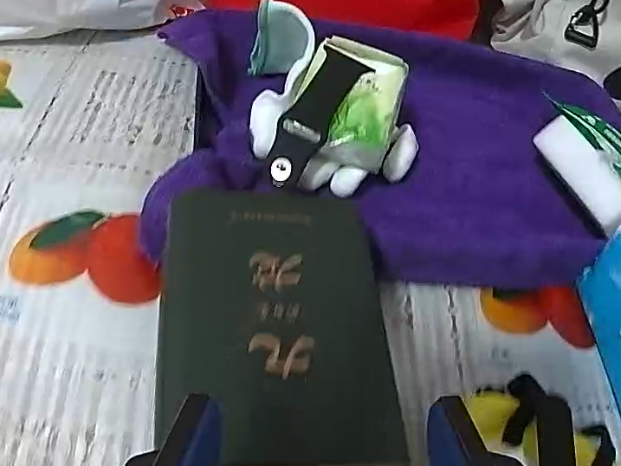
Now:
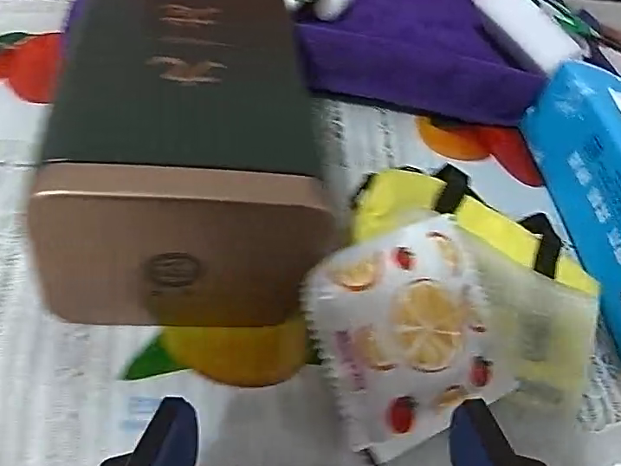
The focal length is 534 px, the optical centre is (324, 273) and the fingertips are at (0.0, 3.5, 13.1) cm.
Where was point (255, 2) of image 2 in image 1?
[333, 241]
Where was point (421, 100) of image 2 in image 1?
[485, 278]
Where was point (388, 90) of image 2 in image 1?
[454, 274]
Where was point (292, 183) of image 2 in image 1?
out of view
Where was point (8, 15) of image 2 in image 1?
[77, 185]
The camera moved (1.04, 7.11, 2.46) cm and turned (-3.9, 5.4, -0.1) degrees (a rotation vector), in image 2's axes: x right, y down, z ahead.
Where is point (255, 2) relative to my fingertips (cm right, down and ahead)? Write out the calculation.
Same point in image 1: (333, 241)
Lens distortion: too large to triangulate
Depth ≈ 17.4 cm
Right of the camera ≈ -2.5 cm
Down from the camera ≈ -9.8 cm
From the fingertips = (right, down, depth) - fingertips = (-2.5, -9.8, 17.4) - (0.0, 3.5, 13.1) = (-2.5, -13.3, 4.3) cm
Would the fingertips close on that exact spot? no
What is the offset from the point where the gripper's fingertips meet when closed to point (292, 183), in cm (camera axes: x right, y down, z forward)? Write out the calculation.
Same point in image 1: out of view, so can't triangulate
Depth ≈ 13.1 cm
Right of the camera = (x - centre x) · depth / focal length = (292 - 324) · 13.1 / 534 = -0.8 cm
Down from the camera = (y - centre y) · depth / focal length = (183 - 273) · 13.1 / 534 = -2.2 cm
From the fingertips = (right, down, depth) - fingertips = (-0.8, -2.2, 13.1) - (0.0, 3.5, 13.1) = (-0.8, -5.7, 0.0) cm
Would the fingertips close on that exact spot? no
